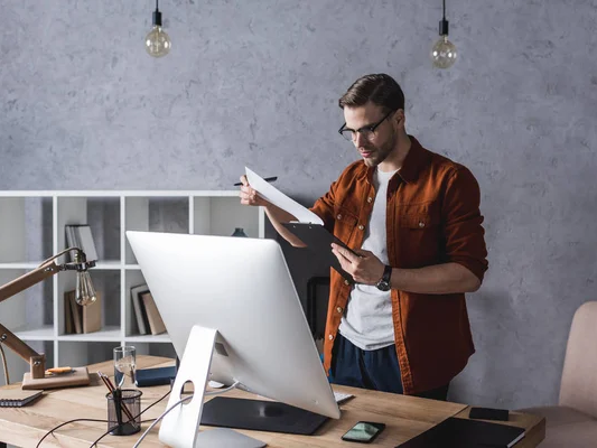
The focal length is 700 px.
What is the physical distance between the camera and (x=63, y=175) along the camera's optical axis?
395 centimetres

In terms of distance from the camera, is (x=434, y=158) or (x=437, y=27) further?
(x=437, y=27)

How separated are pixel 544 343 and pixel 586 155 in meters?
0.89

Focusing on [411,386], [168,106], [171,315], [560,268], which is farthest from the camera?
[168,106]

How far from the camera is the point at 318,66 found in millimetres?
3601

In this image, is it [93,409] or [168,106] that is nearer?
[93,409]

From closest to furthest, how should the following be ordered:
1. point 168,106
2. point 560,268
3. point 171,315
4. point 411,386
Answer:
point 171,315 < point 411,386 < point 560,268 < point 168,106

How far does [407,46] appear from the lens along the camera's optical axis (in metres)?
3.45

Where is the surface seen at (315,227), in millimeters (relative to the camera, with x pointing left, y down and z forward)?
(-43, 10, 1785)

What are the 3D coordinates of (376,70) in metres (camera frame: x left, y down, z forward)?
(-0.39, -0.77, 3.50)

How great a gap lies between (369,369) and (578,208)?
158 centimetres

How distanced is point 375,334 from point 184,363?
2.63ft

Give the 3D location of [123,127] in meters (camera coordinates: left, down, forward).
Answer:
(0.96, -0.53, 3.88)

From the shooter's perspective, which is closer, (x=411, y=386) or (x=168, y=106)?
(x=411, y=386)

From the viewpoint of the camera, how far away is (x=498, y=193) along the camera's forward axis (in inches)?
131

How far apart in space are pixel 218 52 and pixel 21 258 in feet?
5.11

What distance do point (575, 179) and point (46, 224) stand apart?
2806 millimetres

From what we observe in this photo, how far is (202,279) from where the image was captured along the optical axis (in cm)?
143

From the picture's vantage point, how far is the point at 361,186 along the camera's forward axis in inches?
91.5

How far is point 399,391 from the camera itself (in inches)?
84.1

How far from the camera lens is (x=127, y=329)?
3511 mm

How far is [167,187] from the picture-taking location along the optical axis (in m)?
3.82

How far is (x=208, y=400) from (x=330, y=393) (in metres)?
0.46
